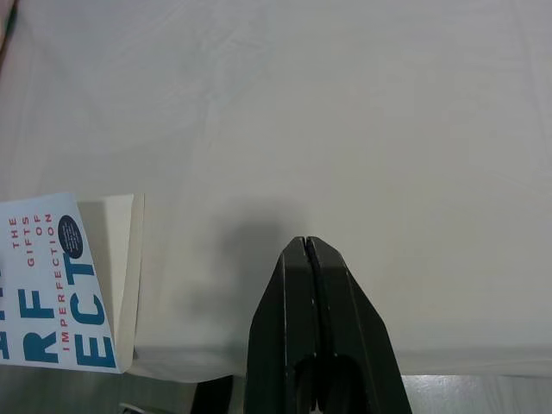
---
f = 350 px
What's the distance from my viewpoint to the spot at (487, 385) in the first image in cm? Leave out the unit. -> 55
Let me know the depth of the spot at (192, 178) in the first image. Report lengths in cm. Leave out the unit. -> 31
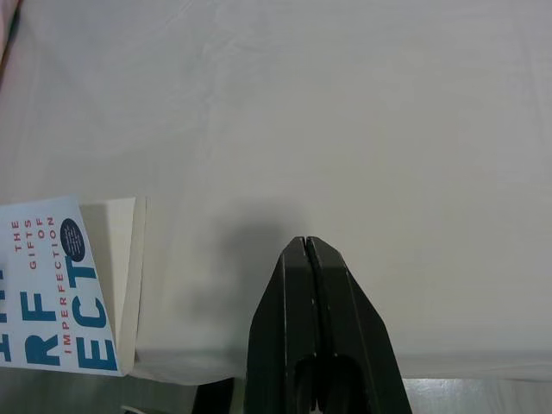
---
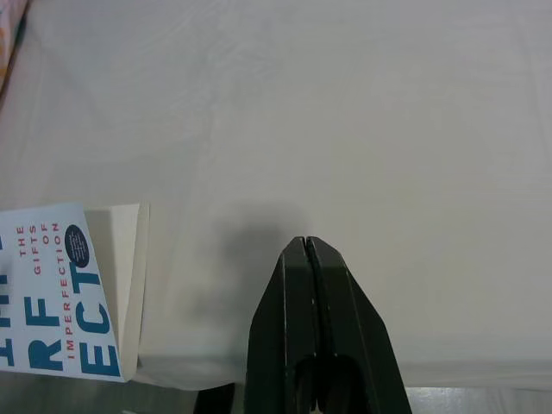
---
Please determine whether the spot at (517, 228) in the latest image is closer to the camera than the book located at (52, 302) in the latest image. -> Yes.
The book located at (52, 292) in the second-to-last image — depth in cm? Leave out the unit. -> 29
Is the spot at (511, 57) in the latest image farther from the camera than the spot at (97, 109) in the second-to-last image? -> No.
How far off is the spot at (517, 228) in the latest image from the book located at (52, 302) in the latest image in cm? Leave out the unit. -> 36
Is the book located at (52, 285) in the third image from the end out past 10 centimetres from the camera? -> Yes.
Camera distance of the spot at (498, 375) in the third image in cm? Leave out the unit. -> 24
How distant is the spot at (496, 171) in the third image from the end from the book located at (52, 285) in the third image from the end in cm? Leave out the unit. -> 35
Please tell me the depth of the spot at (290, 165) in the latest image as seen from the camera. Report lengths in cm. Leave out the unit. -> 30
